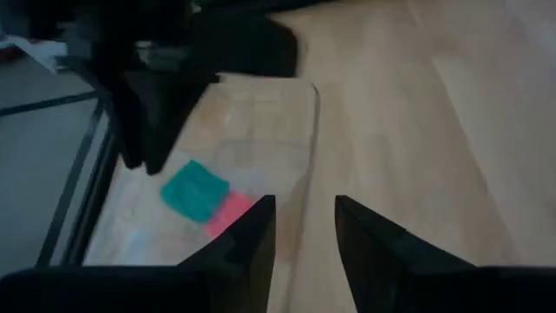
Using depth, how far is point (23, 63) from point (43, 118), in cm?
75 cm
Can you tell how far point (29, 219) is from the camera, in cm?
142 cm
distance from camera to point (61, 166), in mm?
1554 mm
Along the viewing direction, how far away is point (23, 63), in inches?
85 in
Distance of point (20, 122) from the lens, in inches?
71 in
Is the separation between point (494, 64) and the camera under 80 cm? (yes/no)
Yes
